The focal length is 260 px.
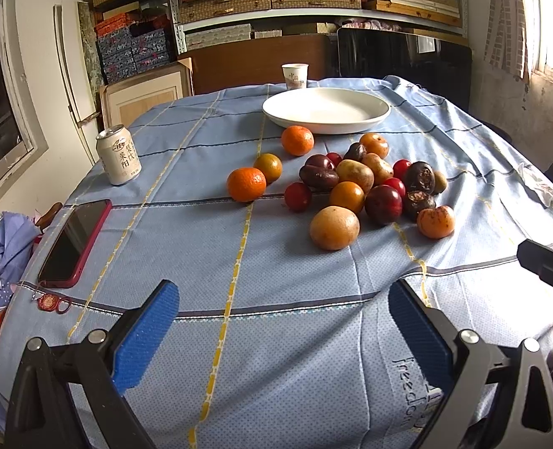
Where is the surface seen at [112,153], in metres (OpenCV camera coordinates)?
(-0.263, -0.110, 0.339)

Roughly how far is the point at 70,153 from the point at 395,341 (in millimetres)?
1689

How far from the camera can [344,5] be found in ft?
3.48

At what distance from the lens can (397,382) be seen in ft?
0.40

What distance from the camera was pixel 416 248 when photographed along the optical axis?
0.720 ft

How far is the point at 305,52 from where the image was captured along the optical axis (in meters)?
1.25

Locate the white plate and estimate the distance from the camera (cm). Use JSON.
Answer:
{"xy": [327, 109], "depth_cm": 52.5}

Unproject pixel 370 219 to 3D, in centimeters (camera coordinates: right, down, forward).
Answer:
(9.8, -0.5, 25.7)

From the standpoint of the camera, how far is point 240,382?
5.52 inches

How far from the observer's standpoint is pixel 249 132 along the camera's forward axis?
47.0cm

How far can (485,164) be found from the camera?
0.33 metres

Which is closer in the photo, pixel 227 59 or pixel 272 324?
pixel 272 324

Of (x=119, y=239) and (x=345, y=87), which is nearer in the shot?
(x=119, y=239)

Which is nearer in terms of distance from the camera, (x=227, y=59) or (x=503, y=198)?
(x=503, y=198)

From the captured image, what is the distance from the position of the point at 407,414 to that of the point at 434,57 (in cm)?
179.0

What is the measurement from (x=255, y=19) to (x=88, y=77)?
1140 millimetres

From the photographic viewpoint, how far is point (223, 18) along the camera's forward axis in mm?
1100

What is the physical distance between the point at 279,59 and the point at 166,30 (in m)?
0.76
